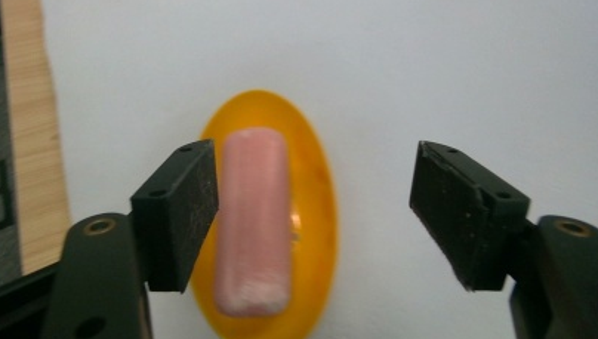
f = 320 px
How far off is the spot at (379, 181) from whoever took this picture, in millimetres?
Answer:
220
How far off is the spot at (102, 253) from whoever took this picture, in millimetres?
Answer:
63
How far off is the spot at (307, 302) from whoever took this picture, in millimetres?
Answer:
149
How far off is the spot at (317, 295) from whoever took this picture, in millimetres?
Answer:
152
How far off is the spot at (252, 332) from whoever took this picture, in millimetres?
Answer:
137
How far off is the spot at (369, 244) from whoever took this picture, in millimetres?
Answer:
204
